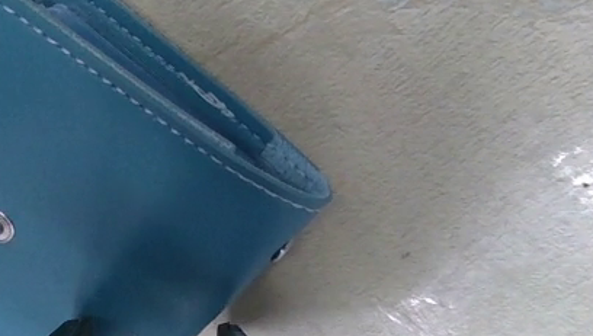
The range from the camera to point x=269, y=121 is 130mm.
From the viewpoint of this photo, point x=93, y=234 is 127mm away.
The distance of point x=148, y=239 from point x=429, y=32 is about 66mm.
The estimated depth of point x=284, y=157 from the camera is 128mm.
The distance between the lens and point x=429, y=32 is 118mm.
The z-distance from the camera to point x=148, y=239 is 126mm.
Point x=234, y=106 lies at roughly 126mm from the camera.
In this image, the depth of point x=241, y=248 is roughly 124mm.
